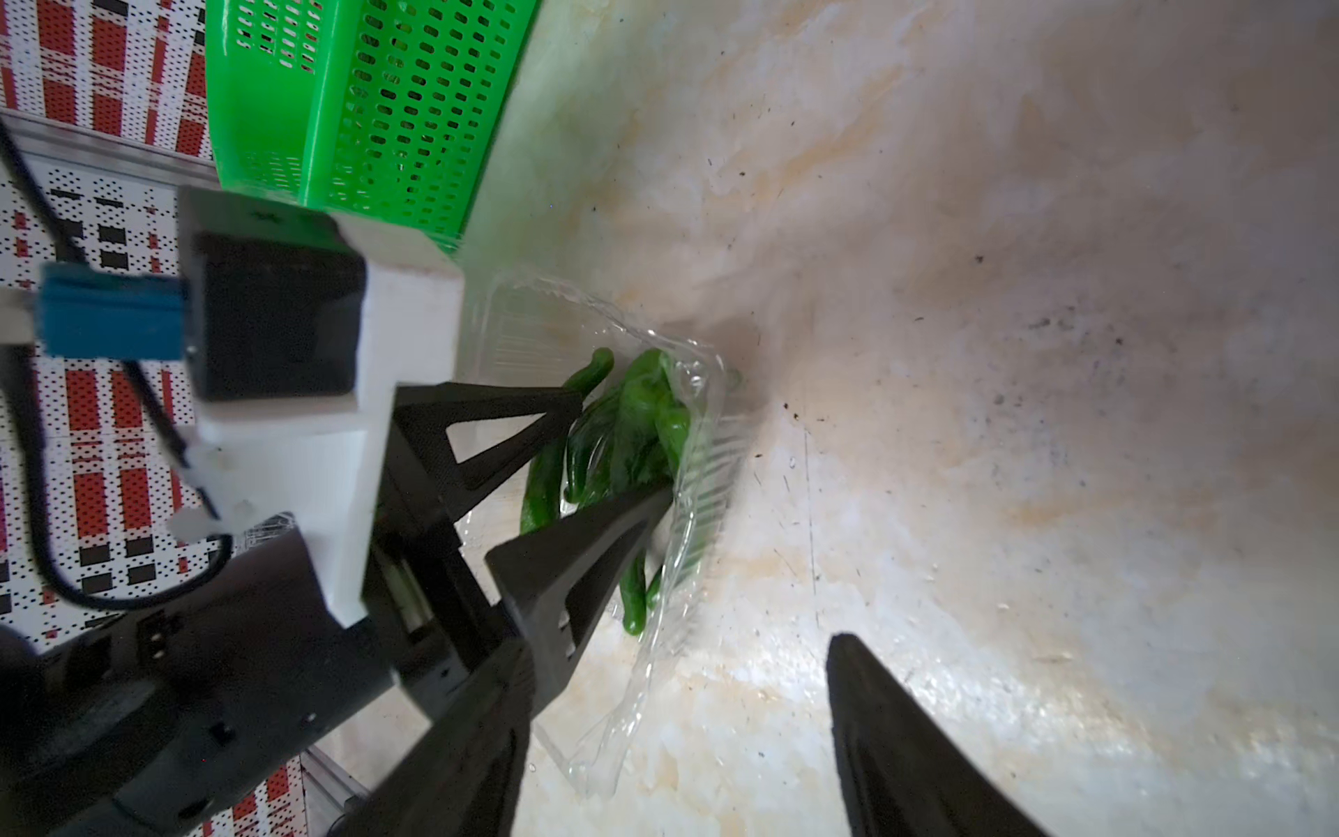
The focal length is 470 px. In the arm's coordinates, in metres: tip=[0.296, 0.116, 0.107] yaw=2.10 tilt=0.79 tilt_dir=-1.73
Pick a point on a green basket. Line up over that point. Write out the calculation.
Green basket: at (356, 91)
Going straight down, the gripper lands at: (842, 561)
Gap right in the picture ≈ -0.189 m
Gap up in the picture ≈ 0.187 m
Picture right, in the arm's axes = (cos(yaw), sin(yaw)) = (cos(2.10), sin(2.10)) = (-0.505, 0.863)
Picture up, in the arm's axes = (-sin(yaw), cos(yaw)) = (-0.863, -0.505)
Move = gap right × picture right + gap up × picture up = -0.189 × (-0.505, 0.863) + 0.187 × (-0.863, -0.505) = (-0.066, -0.258) m
Goal = tip + move = (0.296, 0.116) + (-0.066, -0.258) = (0.230, -0.142) m
Distance to move = √((-0.066)² + (-0.258)²) = 0.266 m
Lined up before the move (within 0.02 m)? 0.266 ≥ 0.02, so no
